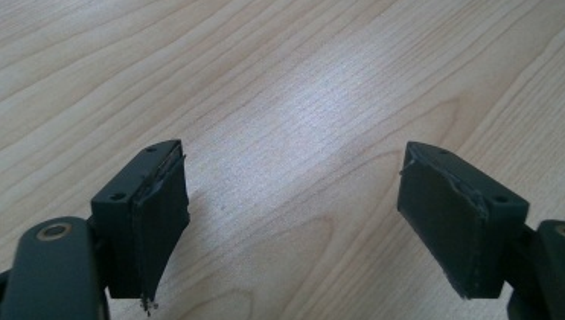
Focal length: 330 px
### Tell me the distance from the viewpoint to pixel (131, 134). Answer in centimeters. Format: JSON
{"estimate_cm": 12.6}

### Calculate the distance from pixel (343, 29) to pixel (131, 134). Answer in centimeters. Format: JSON
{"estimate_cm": 10.5}

### If you measured straight from pixel (174, 66) to pixel (407, 261) with a ruler, what would you get, in centimeters? Format: JSON
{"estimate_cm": 12.0}

### Relative to pixel (407, 261), how far back does pixel (343, 29) sit, in centimeters? Format: JSON
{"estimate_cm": 3.7}

